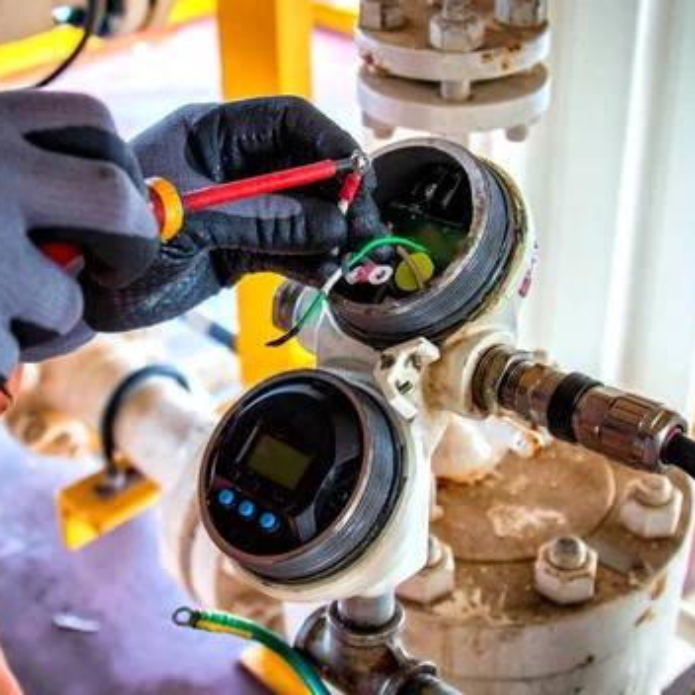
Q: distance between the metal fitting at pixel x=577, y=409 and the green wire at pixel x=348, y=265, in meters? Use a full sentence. distance from the metal fitting at pixel x=577, y=409 to the green wire at pixel x=348, y=265 is roughly 0.124 meters
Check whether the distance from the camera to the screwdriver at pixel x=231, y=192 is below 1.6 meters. Yes.
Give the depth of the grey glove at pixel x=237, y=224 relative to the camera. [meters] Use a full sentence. Measured from the camera, the grey glove at pixel x=237, y=224 is 0.816 meters away.
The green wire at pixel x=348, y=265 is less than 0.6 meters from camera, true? No.
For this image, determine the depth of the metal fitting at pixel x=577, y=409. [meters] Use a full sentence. The metal fitting at pixel x=577, y=409 lies at roughly 0.792 meters from the camera.
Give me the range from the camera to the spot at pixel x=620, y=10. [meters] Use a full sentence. The spot at pixel x=620, y=10 lies at roughly 1.113 meters from the camera.
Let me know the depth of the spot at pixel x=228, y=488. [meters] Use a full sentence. Seen from the camera, the spot at pixel x=228, y=488 lies at a depth of 0.804 meters.
